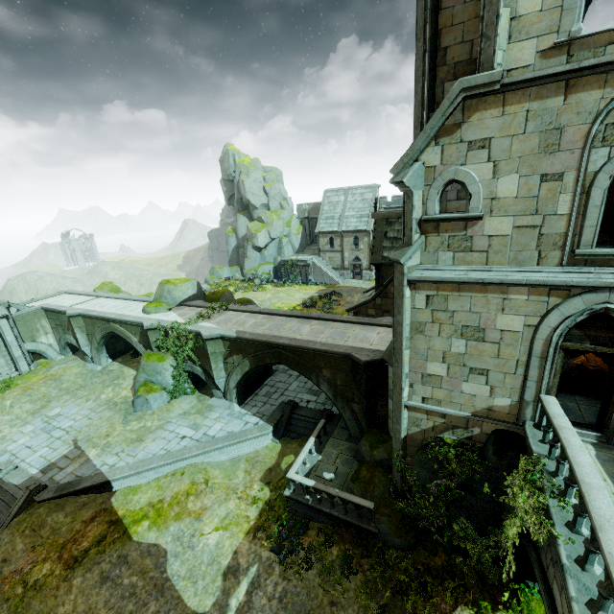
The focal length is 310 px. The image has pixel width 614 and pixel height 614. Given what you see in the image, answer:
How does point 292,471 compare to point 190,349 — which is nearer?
point 292,471

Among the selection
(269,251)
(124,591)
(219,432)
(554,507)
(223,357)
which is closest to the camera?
(554,507)

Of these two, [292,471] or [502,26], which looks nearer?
[502,26]

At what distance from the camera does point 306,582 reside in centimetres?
1095

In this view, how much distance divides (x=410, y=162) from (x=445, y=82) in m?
3.55

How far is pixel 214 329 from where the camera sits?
17.9 metres

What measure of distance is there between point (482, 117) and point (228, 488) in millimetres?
17240

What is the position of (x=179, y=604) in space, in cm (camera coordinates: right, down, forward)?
(-451, 1057, 1090)

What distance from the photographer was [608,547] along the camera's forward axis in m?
4.42

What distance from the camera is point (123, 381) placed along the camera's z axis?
75.9 feet

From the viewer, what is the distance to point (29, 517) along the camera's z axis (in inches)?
534

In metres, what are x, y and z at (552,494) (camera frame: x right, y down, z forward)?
(5.13, 3.92, 6.42)

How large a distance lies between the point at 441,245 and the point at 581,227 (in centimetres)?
306

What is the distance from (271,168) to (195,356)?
42328 mm

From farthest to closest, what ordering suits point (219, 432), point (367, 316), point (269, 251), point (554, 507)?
1. point (269, 251)
2. point (367, 316)
3. point (219, 432)
4. point (554, 507)

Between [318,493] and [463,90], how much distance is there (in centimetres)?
1400

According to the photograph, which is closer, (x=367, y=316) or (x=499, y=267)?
(x=499, y=267)

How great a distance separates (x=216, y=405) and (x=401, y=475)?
12.0m

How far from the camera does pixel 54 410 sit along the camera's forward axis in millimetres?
20484

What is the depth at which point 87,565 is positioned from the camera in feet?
39.8

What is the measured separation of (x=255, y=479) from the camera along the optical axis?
49.6ft

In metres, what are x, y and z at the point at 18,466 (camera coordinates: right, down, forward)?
(-15.00, 8.31, 15.97)

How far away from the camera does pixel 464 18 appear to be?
8.66m
